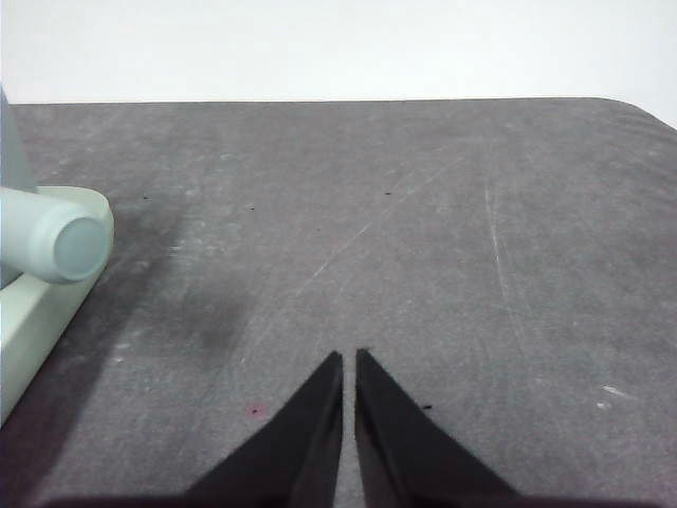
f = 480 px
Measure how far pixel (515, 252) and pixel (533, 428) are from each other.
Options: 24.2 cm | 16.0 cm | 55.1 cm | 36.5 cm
16.0 cm
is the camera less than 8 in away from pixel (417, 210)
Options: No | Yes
No
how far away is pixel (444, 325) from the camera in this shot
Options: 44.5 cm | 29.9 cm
29.9 cm
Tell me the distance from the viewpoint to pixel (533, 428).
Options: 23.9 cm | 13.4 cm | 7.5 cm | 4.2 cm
23.9 cm
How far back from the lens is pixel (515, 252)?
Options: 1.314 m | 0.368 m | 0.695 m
0.368 m
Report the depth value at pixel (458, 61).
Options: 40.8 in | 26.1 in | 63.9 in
26.1 in
